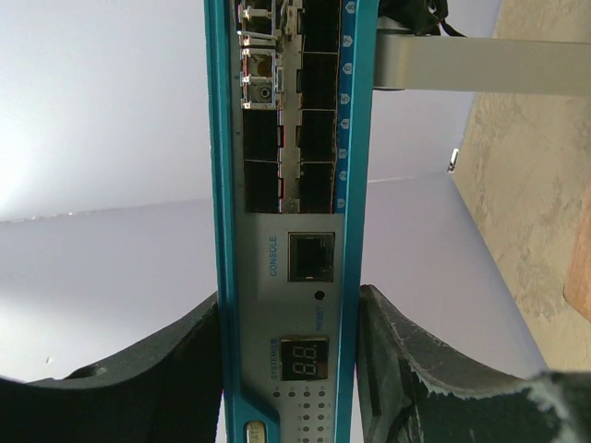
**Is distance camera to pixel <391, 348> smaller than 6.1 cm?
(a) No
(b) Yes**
a

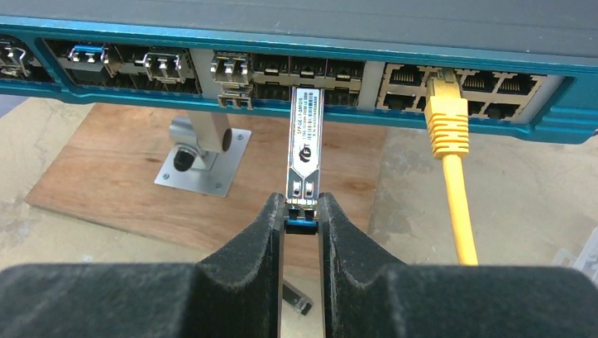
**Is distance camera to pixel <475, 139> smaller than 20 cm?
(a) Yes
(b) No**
b

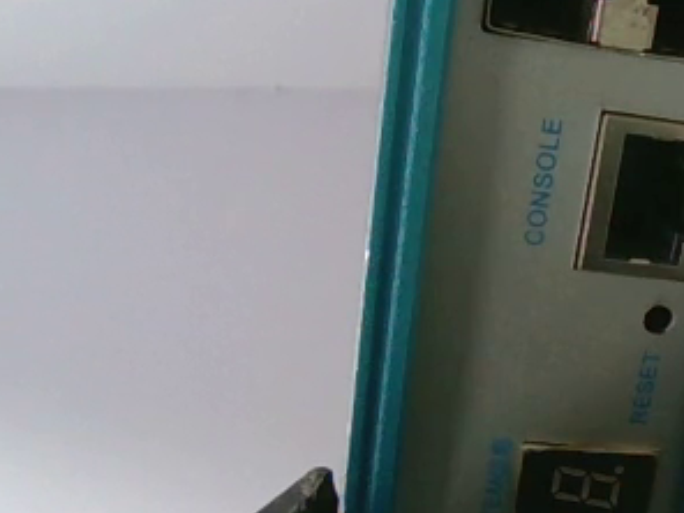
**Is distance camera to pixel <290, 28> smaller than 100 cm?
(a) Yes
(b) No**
a

